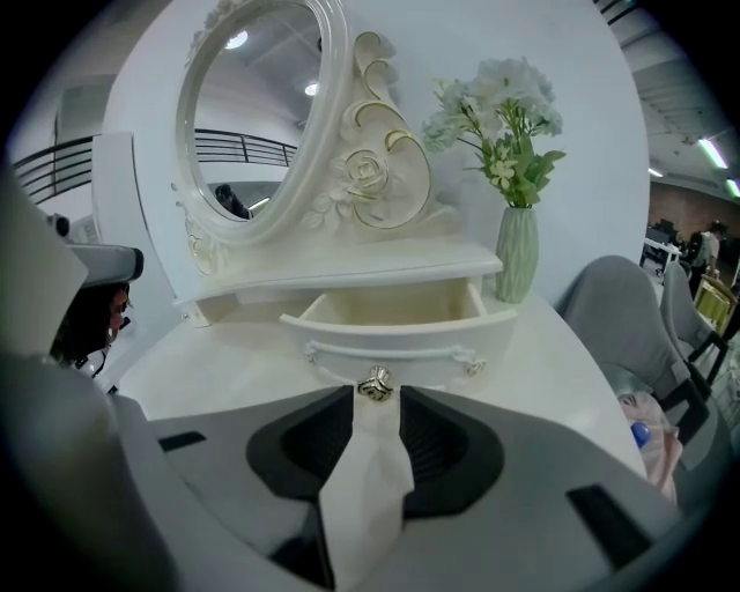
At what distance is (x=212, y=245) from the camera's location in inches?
13.89

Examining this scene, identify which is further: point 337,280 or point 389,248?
point 389,248

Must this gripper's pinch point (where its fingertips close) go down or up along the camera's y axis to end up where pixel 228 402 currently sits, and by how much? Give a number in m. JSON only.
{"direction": "down", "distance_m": 0.075}

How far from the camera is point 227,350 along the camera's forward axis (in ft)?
0.816

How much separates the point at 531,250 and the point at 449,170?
0.467ft

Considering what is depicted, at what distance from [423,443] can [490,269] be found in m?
0.130

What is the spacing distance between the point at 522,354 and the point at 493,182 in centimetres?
18.2

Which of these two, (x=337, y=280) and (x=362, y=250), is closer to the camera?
(x=337, y=280)

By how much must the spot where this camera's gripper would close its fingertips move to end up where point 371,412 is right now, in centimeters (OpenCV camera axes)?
(0.6, 4.8, 3.2)

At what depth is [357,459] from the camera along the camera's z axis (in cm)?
10.3

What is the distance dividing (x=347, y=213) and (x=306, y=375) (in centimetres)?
22.7

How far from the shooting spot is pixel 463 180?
191 mm

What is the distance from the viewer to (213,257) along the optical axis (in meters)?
0.371

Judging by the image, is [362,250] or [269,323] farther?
[269,323]

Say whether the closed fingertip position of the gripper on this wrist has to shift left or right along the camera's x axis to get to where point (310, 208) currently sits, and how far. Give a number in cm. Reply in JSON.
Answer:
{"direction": "left", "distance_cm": 9.3}

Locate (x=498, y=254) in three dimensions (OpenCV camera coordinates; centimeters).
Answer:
(16.0, -5.5, 19.0)

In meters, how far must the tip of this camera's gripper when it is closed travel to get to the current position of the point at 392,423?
0.061

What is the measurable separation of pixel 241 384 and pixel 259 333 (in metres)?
0.109

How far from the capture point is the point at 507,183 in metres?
0.129

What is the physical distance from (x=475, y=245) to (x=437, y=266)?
0.072 metres

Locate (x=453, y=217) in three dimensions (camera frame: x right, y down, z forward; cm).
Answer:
(11.1, -10.9, 21.4)

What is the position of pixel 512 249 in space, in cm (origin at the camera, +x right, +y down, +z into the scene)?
(16.6, -5.8, 17.1)

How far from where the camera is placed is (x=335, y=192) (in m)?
0.234

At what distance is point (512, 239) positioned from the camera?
0.167 m

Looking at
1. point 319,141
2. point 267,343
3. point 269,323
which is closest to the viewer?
point 319,141

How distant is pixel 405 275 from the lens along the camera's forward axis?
0.450ft

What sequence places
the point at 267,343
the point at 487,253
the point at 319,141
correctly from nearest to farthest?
the point at 487,253
the point at 319,141
the point at 267,343
